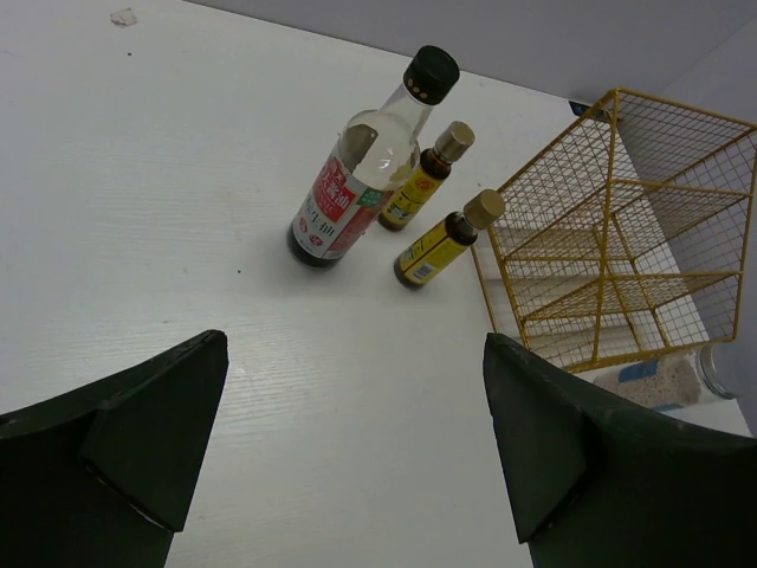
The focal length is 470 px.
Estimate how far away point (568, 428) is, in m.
0.085
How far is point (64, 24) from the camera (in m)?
0.472
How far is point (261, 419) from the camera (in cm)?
40.6
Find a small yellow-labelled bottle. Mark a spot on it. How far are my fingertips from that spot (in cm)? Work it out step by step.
Where the fingertips would meet: at (352, 340), depth ≈ 14.9 cm
Small yellow-labelled bottle: at (429, 255), depth ≈ 47.1 cm
Ahead = object depth - fingertip depth = 47.1 - 14.9 = 32.2 cm
Right of the fingertips ≈ 6.6 cm
Down from the fingertips ≈ -5.1 cm
Straight-line distance = √(ahead² + right² + down²) = √(32.2² + 6.6² + (-5.1)²) = 33.3 cm
